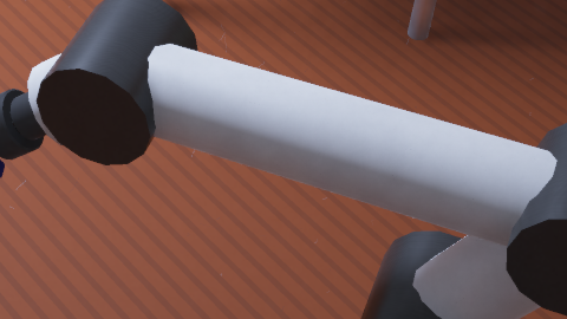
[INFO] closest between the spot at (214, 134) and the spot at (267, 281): The spot at (214, 134).
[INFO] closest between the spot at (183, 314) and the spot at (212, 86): The spot at (212, 86).
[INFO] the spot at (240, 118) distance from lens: 97.7 centimeters.
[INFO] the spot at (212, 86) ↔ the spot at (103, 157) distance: 12.2 centimeters.
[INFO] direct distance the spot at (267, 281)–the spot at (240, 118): 40.1 centimeters.
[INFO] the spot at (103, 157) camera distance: 103.8 centimeters.
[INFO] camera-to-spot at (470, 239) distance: 99.5 centimeters.
